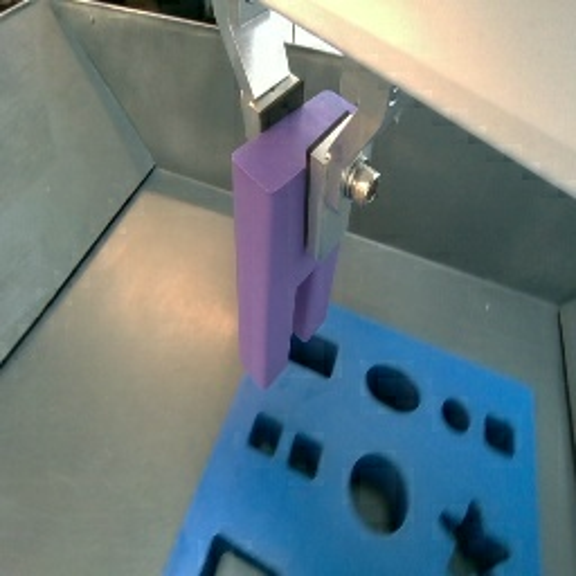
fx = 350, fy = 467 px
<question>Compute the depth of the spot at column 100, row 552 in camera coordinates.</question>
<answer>That's 10.9 in.</answer>
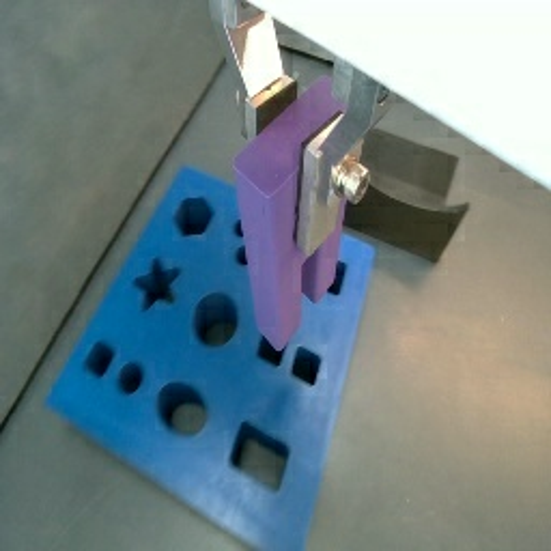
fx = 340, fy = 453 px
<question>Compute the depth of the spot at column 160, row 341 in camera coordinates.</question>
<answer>That's 12.0 in.</answer>
